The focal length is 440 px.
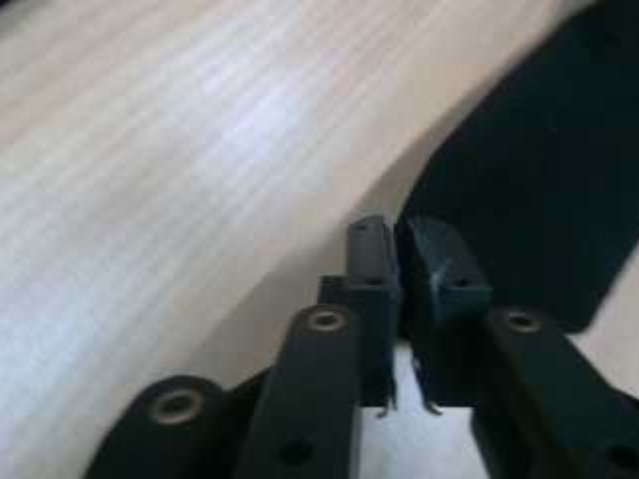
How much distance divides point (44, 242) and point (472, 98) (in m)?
0.143

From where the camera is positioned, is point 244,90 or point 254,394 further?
point 244,90

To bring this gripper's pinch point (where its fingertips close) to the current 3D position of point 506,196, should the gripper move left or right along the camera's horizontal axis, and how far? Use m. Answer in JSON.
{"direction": "right", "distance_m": 0.040}

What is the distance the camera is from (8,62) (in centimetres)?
13.0

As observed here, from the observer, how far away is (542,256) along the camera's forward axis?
12.8cm

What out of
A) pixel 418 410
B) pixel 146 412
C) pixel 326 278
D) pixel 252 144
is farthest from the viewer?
pixel 252 144

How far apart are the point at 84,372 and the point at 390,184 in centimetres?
9.6

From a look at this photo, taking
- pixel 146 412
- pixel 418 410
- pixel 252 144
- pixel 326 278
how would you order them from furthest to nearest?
pixel 252 144 → pixel 418 410 → pixel 326 278 → pixel 146 412

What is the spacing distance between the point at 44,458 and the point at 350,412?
0.267 ft

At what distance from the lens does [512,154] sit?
0.142 m

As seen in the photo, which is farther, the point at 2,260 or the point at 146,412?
the point at 2,260

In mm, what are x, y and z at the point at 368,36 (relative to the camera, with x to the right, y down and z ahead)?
(18, -75, 158)

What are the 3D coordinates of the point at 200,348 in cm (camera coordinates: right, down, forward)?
(-2.9, 2.7, 11.1)

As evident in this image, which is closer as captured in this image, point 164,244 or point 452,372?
point 452,372

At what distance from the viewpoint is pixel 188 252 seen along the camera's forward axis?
119mm

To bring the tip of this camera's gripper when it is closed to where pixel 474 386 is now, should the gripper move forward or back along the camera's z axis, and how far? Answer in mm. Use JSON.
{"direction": "back", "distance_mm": 36}

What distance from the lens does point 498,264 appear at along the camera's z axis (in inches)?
4.81

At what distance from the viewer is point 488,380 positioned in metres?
0.069

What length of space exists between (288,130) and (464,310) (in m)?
0.086

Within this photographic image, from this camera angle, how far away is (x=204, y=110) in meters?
0.135

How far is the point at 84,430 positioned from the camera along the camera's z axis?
0.101 m

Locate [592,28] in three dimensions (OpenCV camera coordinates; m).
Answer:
(0.118, -0.092, 0.177)

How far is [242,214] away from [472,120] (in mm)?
84

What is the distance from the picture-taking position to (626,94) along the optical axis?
0.546 ft

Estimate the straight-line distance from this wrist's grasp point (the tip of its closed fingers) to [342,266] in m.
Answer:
0.018

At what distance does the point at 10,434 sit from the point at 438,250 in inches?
3.92

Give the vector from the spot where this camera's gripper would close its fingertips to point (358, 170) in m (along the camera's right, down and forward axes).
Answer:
(-0.007, -0.029, 0.025)
